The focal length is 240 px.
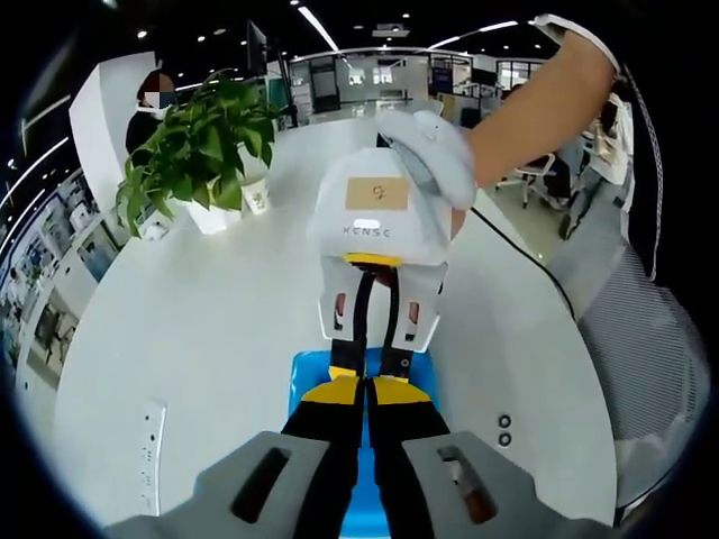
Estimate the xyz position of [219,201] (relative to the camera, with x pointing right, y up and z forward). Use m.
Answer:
(-0.264, 0.128, 0.364)

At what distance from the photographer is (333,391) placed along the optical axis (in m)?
0.093

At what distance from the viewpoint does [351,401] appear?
0.275ft

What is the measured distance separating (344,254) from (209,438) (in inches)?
10.48

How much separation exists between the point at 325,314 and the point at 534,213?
7.350ft

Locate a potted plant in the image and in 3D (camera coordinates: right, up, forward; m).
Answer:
(203, 147), at (-0.247, 0.191, 0.268)

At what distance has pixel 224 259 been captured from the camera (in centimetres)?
39.3

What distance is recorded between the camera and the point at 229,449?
0.169 metres

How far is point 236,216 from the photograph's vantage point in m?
0.479

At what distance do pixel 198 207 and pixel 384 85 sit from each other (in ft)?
19.378

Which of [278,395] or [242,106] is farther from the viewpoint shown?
[242,106]

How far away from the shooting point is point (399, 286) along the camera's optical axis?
0.156m

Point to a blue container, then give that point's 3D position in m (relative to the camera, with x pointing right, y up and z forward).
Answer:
(306, 376), at (-0.054, -0.099, 0.203)

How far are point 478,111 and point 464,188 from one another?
529.9 centimetres

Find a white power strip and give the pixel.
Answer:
(147,450)

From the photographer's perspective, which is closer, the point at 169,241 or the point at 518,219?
the point at 169,241

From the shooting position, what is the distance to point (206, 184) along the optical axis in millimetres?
324

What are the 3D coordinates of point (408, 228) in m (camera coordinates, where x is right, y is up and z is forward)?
(0.018, 0.017, 0.094)

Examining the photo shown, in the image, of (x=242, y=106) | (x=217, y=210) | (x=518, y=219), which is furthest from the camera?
(x=518, y=219)

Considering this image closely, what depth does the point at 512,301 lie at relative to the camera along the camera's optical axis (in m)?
0.275
